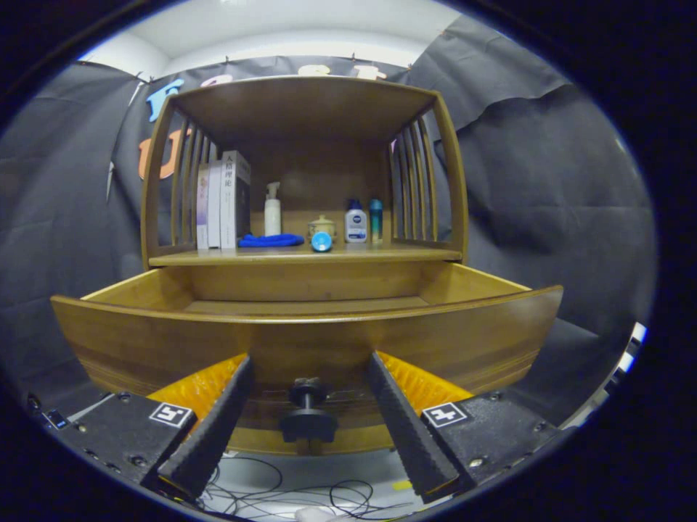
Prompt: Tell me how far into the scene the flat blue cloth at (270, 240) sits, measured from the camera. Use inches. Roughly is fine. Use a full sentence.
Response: Seen from the camera, the flat blue cloth at (270, 240) lies at a depth of 20 in.

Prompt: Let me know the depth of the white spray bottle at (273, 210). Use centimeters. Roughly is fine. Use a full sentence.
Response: The z-distance from the camera to the white spray bottle at (273, 210) is 59 cm.

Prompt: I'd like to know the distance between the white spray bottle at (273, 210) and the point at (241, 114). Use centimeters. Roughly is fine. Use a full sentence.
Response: The point at (241, 114) lies at a distance from the white spray bottle at (273, 210) of about 32 cm.

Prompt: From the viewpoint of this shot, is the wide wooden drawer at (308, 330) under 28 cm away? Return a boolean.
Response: True

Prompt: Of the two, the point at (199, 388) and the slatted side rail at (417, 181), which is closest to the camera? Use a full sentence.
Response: Between the point at (199, 388) and the slatted side rail at (417, 181), the one closer to the camera is the point at (199, 388).

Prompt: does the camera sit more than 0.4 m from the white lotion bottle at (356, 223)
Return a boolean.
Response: True

